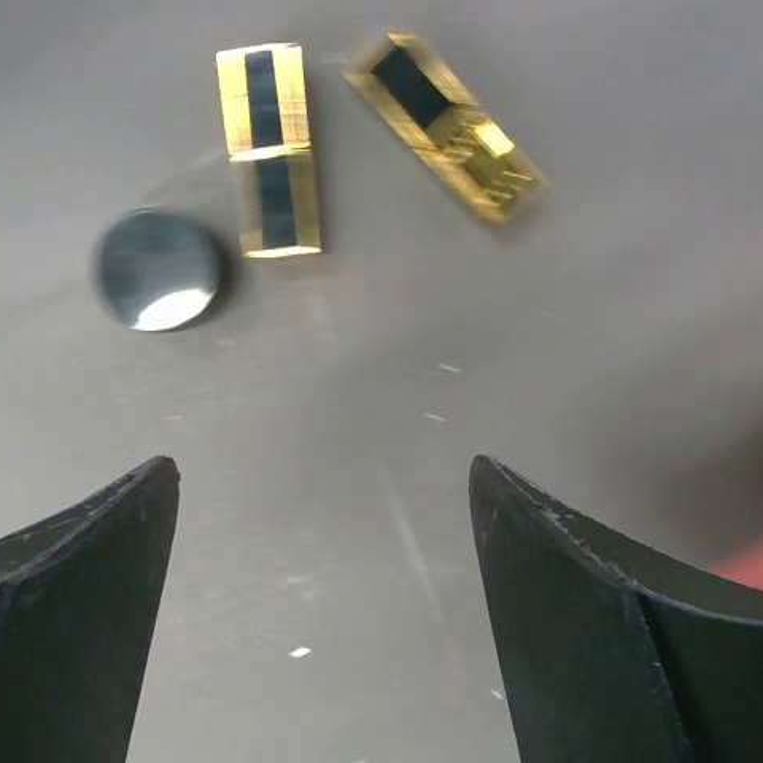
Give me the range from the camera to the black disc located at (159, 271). 22.5 centimeters
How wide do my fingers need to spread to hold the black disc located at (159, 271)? 4.4 centimeters
